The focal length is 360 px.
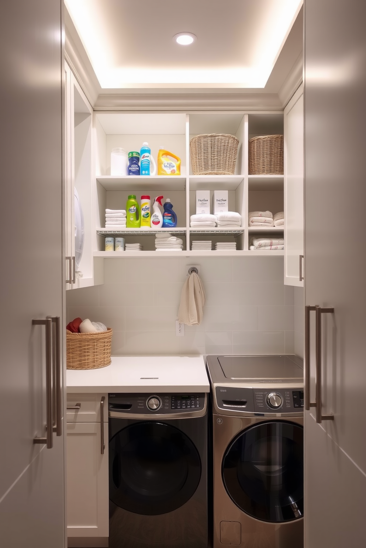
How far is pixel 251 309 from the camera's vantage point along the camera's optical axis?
2.45 meters

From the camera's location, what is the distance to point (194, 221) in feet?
6.85

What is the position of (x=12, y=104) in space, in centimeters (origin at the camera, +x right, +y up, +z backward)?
(-34, 34, -72)

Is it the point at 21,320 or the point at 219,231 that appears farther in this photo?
the point at 219,231

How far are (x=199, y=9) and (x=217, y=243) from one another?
1.13m

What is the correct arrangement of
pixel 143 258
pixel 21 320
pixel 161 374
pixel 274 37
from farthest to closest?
pixel 143 258 > pixel 161 374 > pixel 274 37 > pixel 21 320

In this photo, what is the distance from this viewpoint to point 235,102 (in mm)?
2039

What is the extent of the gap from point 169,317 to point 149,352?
0.89ft

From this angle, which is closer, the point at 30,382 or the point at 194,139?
the point at 30,382

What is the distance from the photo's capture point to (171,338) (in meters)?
2.45

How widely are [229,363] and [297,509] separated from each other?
2.66 ft

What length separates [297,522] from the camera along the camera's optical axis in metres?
1.79

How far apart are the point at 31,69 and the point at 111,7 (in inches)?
36.0

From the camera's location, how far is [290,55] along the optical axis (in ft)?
5.37

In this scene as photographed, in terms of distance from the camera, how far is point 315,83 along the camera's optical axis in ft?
3.42

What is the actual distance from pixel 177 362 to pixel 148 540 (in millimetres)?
912

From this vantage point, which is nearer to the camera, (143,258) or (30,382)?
(30,382)

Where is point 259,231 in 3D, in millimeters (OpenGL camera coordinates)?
(461, 257, -2188)

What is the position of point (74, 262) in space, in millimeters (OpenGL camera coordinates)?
(-482, 50, -1610)

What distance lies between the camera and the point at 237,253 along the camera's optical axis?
6.83 ft

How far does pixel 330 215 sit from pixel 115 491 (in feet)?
5.59

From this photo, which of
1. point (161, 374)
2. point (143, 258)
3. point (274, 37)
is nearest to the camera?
point (274, 37)

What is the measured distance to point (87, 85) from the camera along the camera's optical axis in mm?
1847
